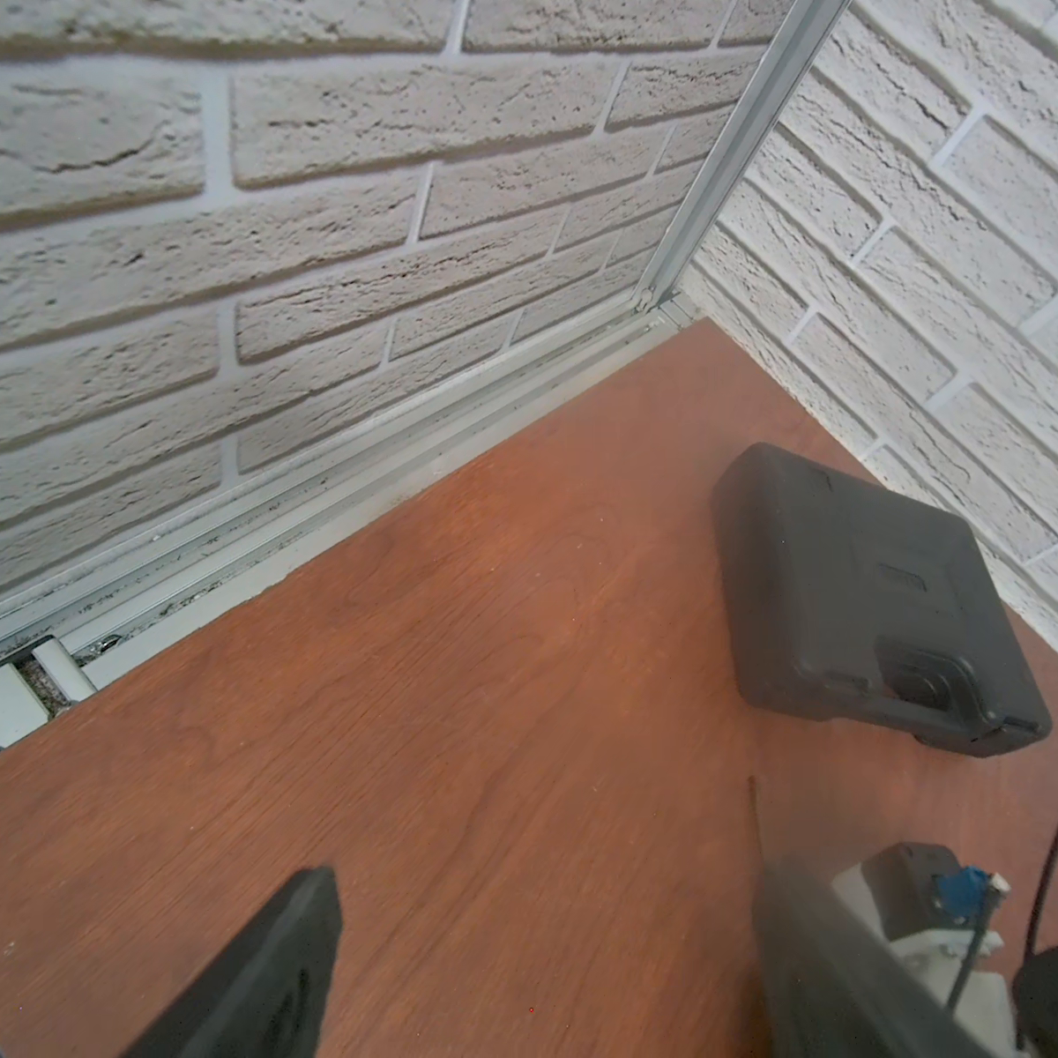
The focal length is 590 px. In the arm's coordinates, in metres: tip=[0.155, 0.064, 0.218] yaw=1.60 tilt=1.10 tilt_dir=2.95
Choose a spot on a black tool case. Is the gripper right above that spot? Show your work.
Black tool case: at (868, 619)
Where the gripper would land: (363, 930)
Offset right in the image ≈ 0.295 m
Offset up in the image ≈ 0.168 m
Image right, in the arm's axes = (cos(yaw), sin(yaw)) = (cos(1.60), sin(1.60)) = (-0.029, 1.000)
Image up, in the arm's axes = (-sin(yaw), cos(yaw)) = (-1.000, -0.029)
Move = offset right × image right + offset up × image up = 0.295 × (-0.029, 1.000) + 0.168 × (-1.000, -0.029) = (-0.177, 0.290) m
Goal = tip + move = (0.155, 0.064) + (-0.177, 0.290) = (-0.022, 0.354) m
Length of the move = √((-0.177)² + 0.290²) = 0.340 m
Lined up (within 0.02 m)? 0.340 ≥ 0.02, so no
